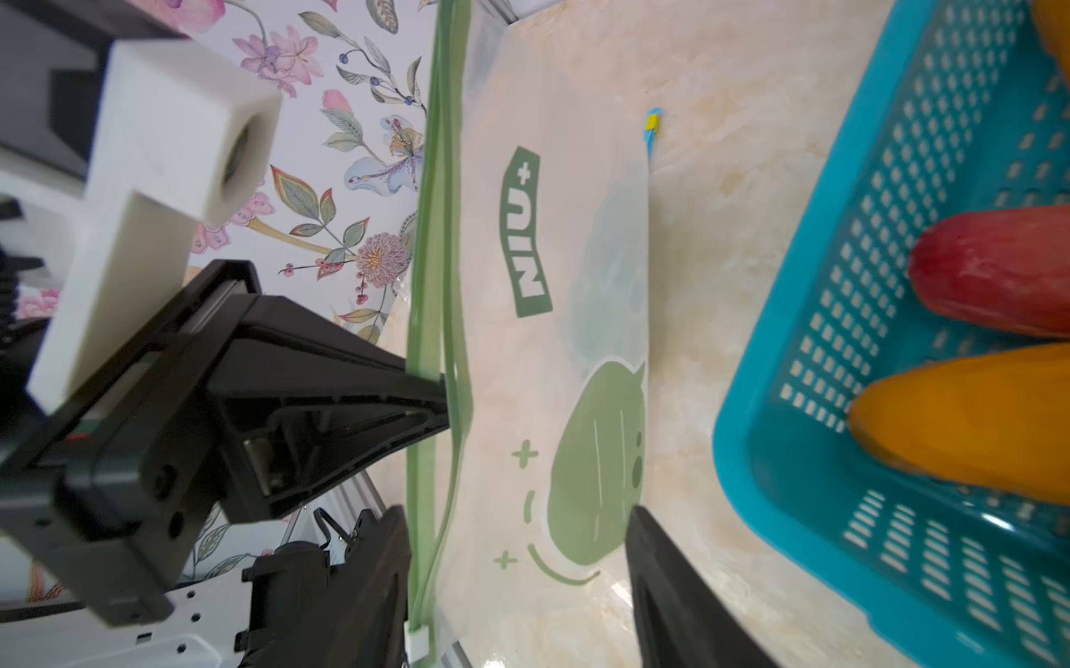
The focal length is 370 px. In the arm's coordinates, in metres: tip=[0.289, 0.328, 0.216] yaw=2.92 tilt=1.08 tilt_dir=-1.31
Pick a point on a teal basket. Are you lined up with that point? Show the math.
Teal basket: pixel (949, 560)
Going straight down, the gripper lands at: (737, 519)
Offset right in the picture ≈ 0.084 m
Offset up in the picture ≈ -0.011 m
Picture right, in the arm's axes = (cos(yaw), sin(yaw)) = (cos(2.92), sin(2.92)) = (-0.976, 0.220)
Picture up, in the arm's axes = (-sin(yaw), cos(yaw)) = (-0.220, -0.976)
Move = offset right · picture right + offset up · picture up = 0.084 · (-0.976, 0.220) + (-0.011) · (-0.220, -0.976) = (-0.080, 0.029) m
Target = tip + move = (0.289, 0.328) + (-0.080, 0.029) = (0.209, 0.357) m
Length of the move = √((-0.080)² + 0.029²) = 0.085 m
Lined up (within 0.02 m)? 0.085 ≥ 0.02, so no
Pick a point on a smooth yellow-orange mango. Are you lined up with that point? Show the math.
Smooth yellow-orange mango: pixel (967, 421)
Going straight down, the gripper lands at: (737, 519)
Offset right in the picture ≈ 0.102 m
Offset up in the picture ≈ 0.034 m
Picture right, in the arm's axes = (cos(yaw), sin(yaw)) = (cos(2.92), sin(2.92)) = (-0.976, 0.220)
Picture up, in the arm's axes = (-sin(yaw), cos(yaw)) = (-0.220, -0.976)
Move = offset right · picture right + offset up · picture up = 0.102 · (-0.976, 0.220) + 0.034 · (-0.220, -0.976) = (-0.107, -0.011) m
Target = tip + move = (0.289, 0.328) + (-0.107, -0.011) = (0.182, 0.317) m
Length of the move = √((-0.107)² + (-0.011)²) = 0.108 m
Lined up (within 0.02 m)? 0.108 ≥ 0.02, so no
